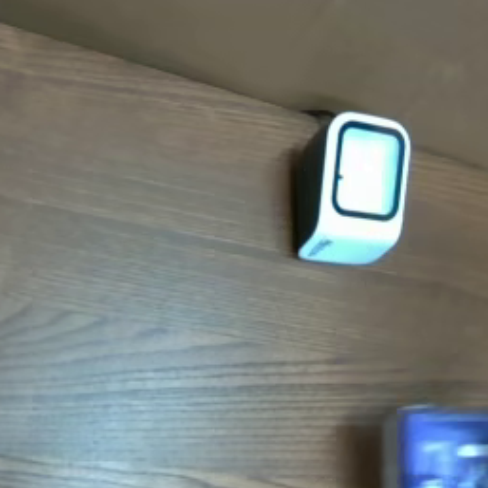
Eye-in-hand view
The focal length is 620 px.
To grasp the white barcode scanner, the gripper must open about 11 centimetres.
